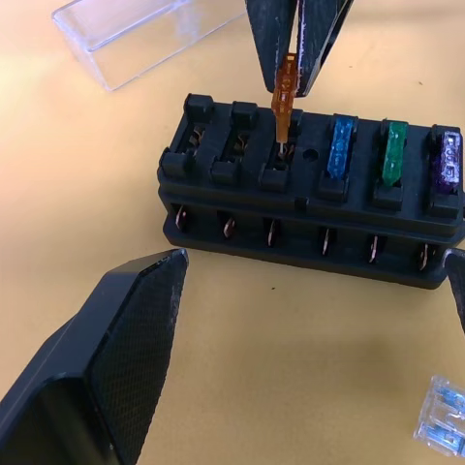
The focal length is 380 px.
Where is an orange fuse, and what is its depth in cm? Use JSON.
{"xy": [286, 91], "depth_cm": 9.8}
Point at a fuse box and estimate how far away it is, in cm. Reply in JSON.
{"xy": [307, 194], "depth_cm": 11.4}
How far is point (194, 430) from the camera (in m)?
0.108
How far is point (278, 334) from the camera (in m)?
0.122
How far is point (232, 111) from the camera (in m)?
0.123
